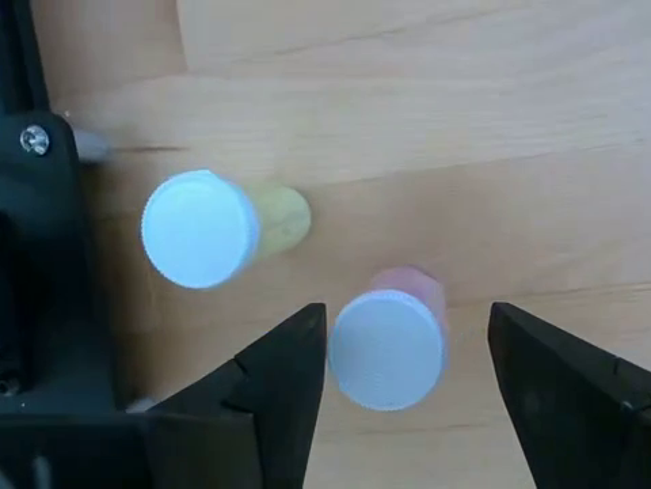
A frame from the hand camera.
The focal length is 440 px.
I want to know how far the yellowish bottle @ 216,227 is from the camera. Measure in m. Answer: around 0.105 metres
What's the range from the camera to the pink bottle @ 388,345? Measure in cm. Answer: around 9.7 centimetres
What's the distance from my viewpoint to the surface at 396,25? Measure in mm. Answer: around 148 millimetres
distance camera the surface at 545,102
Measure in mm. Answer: around 139 millimetres
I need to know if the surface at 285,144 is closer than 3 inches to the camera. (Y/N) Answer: N
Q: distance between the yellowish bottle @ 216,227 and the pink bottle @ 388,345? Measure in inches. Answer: around 1.9 inches
